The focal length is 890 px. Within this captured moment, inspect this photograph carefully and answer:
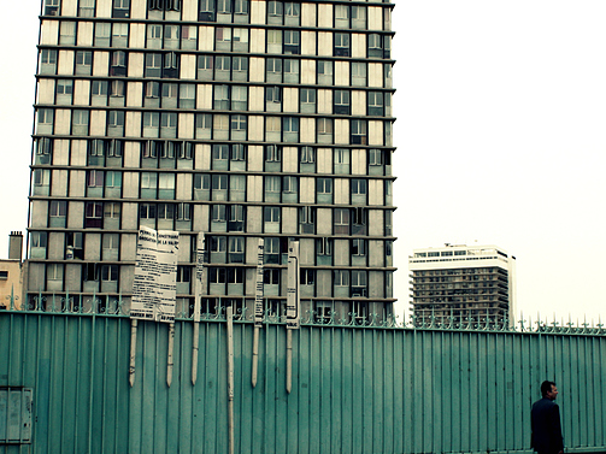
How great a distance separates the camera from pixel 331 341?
11636mm

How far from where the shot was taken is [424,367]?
12.2 metres

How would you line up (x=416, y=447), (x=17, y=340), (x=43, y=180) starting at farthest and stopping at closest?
(x=43, y=180) → (x=416, y=447) → (x=17, y=340)

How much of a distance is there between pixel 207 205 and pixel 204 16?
16.9 metres

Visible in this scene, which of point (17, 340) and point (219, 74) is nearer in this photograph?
point (17, 340)

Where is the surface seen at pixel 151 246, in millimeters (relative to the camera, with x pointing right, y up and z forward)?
(-1799, -227, 10582)

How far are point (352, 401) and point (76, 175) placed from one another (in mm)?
66372

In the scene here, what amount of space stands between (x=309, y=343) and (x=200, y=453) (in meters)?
1.94

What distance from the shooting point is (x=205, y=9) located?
258 ft

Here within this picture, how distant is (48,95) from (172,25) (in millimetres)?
12315

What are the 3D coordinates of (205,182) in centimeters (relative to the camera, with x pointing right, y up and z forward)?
(-841, 385, 7686)

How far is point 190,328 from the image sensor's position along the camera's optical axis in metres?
10.9

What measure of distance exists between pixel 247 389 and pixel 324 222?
66.5m

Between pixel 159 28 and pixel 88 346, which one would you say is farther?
pixel 159 28

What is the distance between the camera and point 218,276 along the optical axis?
75630mm

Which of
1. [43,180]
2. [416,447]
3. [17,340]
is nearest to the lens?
[17,340]

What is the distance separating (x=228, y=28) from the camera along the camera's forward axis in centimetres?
7902

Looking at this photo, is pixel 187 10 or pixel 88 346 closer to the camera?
pixel 88 346

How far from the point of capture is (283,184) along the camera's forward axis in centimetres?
7776

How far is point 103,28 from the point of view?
76544 millimetres

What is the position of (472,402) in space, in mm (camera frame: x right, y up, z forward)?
(2372, -2455, 12417)

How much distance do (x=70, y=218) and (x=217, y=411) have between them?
65.8 metres

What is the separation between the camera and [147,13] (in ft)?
255
